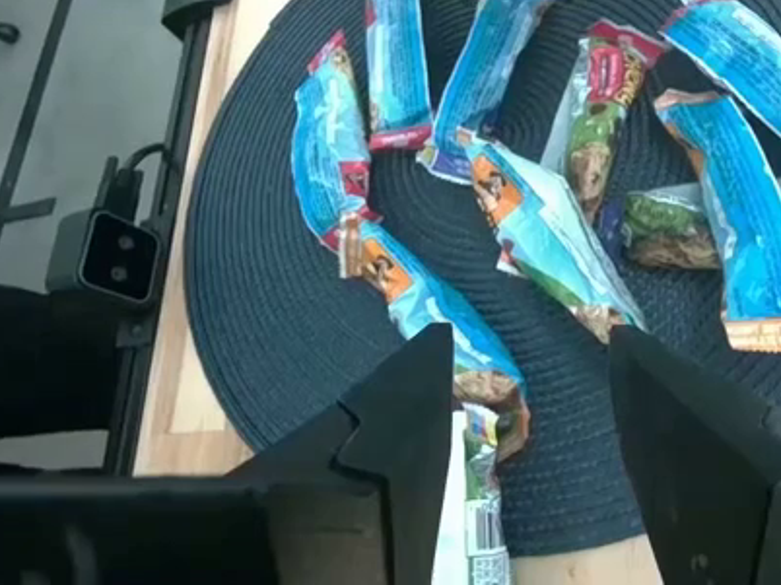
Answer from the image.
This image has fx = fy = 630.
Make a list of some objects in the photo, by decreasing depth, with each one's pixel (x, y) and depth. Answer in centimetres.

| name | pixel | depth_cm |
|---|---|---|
| granola bar wrapper | [329, 146] | 33.0 |
| black electronic device | [100, 249] | 32.8 |
| granola bar wrapper | [612, 63] | 29.1 |
| granola bar wrapper | [543, 234] | 25.3 |
| granola bar wrapper | [486, 374] | 24.9 |
| granola bar wrapper | [471, 547] | 22.2 |

